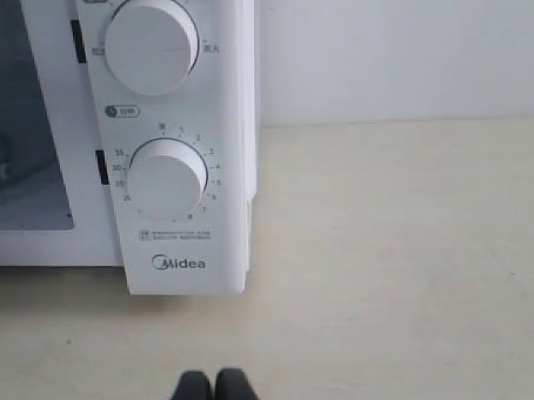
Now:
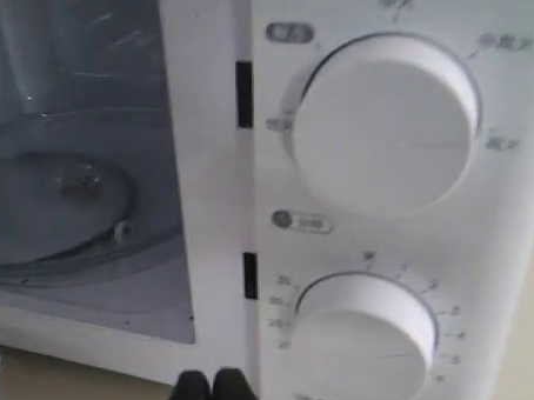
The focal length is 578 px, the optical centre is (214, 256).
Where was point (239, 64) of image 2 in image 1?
[72, 21]
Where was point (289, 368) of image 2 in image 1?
[133, 213]
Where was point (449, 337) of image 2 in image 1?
[212, 168]
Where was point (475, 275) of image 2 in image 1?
[217, 127]
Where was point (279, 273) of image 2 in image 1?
[115, 148]
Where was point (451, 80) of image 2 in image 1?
[175, 17]
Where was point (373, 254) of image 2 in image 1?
[164, 124]
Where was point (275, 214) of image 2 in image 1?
[106, 109]
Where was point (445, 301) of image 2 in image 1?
[205, 146]
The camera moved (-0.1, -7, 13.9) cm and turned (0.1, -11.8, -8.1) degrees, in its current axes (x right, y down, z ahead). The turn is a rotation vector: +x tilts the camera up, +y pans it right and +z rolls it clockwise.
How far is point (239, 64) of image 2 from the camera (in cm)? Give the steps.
Same point in image 1: (72, 21)
Lens distortion: small
With the camera's turn undone = (72, 21) rotated by (-0.1, 11.8, 8.1) degrees = (227, 19)
Parallax in y = 19 - 64 = -45 px
Pixels from centre = 19 - 256 = -237 px
Depth = (focal length * move down - pixels from centre * move ahead) / parallax = (578 * (-7) - (-237) * 13.9) / (-45) = (-4046 - (-3294.3)) / (-45) = -751.7 / (-45) = 16.7 cm
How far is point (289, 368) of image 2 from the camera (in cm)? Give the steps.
Same point in image 1: (133, 213)
Lens distortion: small
With the camera's turn undone = (133, 213) rotated by (-0.1, 11.8, 8.1) degrees = (259, 212)
Parallax in y = 212 - 368 = -156 px
Pixels from centre = 212 - 256 = -44 px
Depth = (focal length * move down - pixels from centre * move ahead) / parallax = (578 * (-7) - (-44) * 13.9) / (-156) = (-4046 - (-611.6)) / (-156) = -3434.4 / (-156) = 22.0 cm
